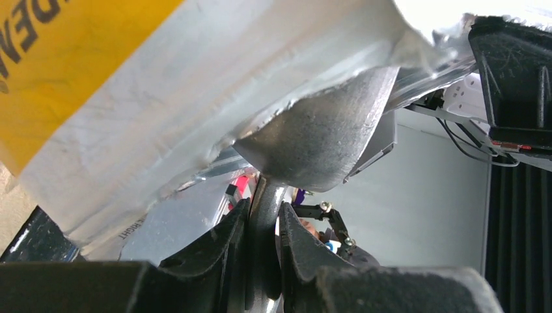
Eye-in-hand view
The spot at pixel (55, 244) appears at a camera distance of 25 cm.
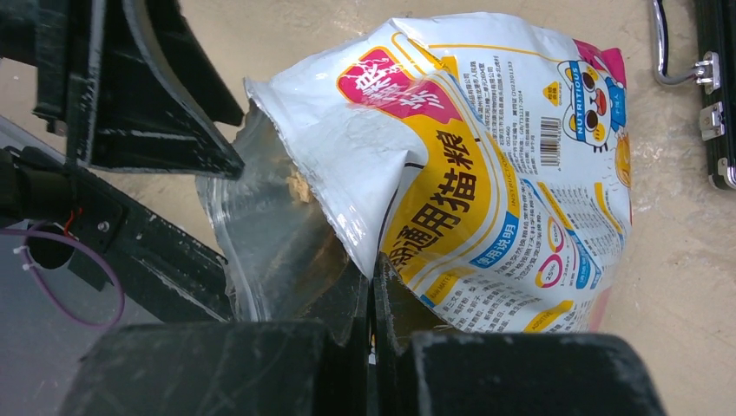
The spot at pixel (522, 302) appears at a camera distance of 21 cm.
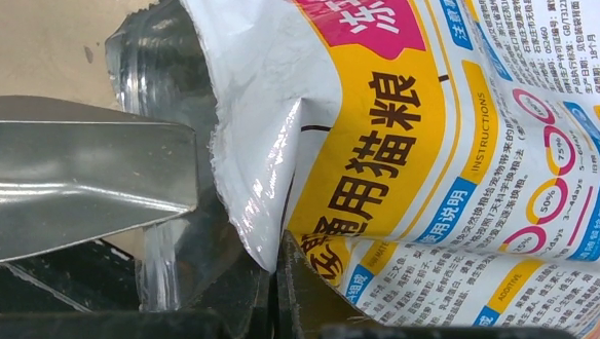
The spot at pixel (96, 183) appears at a camera distance of 19 cm.
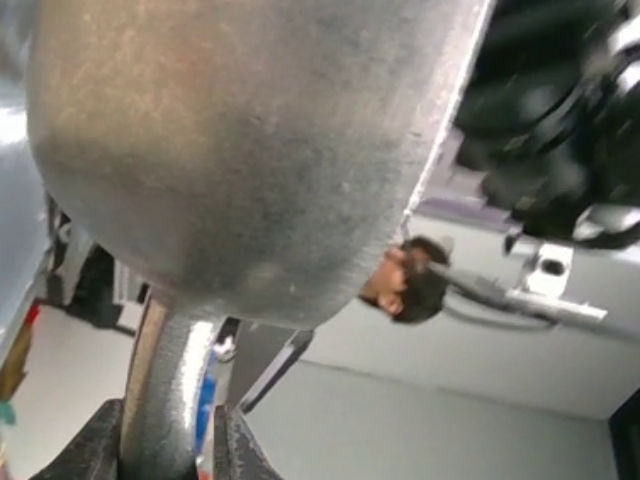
The spot at pixel (140, 136) appears at a camera distance of 9 cm.
